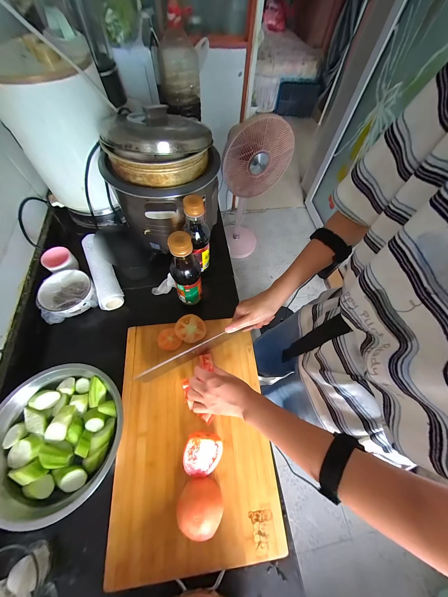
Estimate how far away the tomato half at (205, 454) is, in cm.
38.6
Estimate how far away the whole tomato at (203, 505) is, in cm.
35.0
